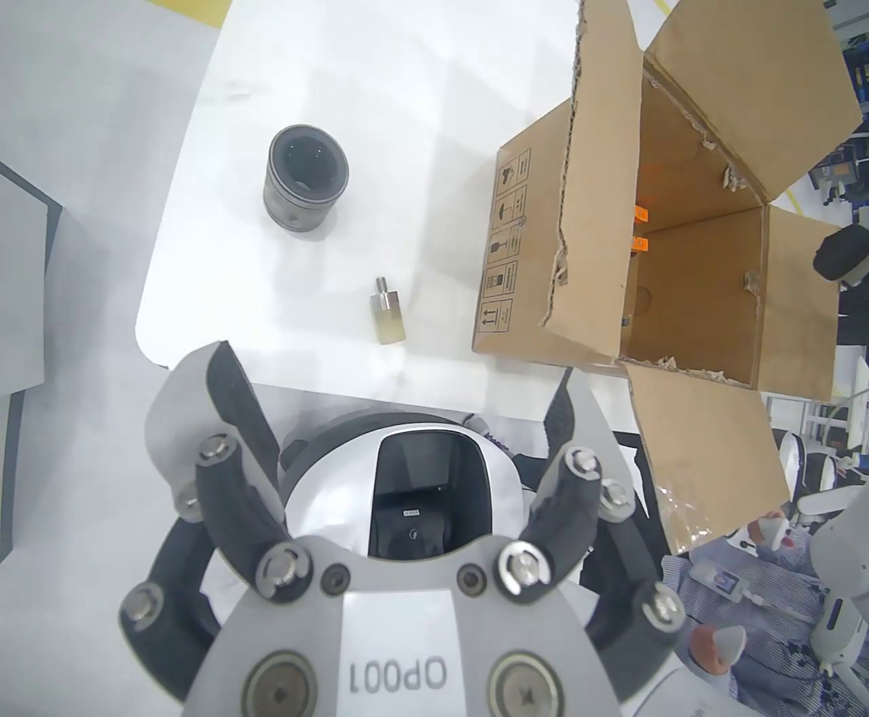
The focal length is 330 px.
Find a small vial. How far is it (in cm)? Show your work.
Position in the image: (387, 315)
Endpoints: (379, 277), (391, 343)
Size in the image = sqrt((391 - 379)^2 + (343 - 277)^2) = 67 px
Physical size: about 6.2 cm
Depth = focal length * physical size / size in the image = 330 * 6.2 / 67 = 30.5 cm
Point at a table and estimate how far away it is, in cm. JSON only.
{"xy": [407, 102], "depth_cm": 31.2}
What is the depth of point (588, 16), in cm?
14.0
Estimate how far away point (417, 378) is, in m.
0.333
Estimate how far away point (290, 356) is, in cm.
27.6
